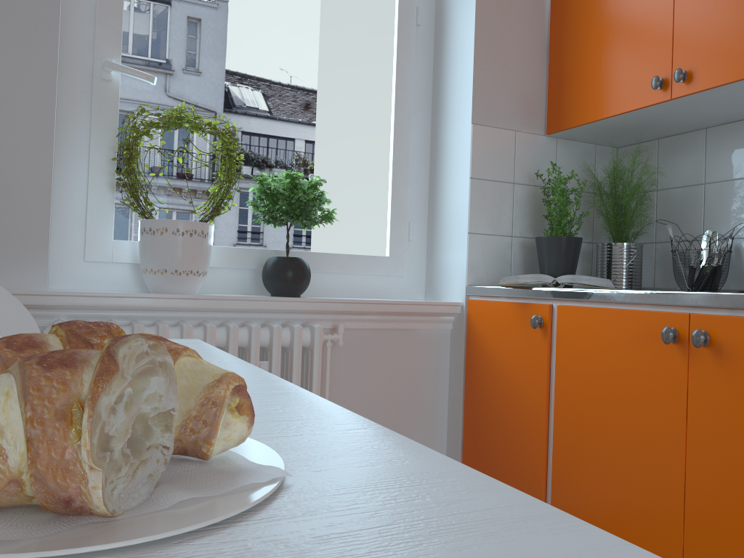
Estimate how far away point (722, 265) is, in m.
1.977
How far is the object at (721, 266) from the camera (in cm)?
195.4
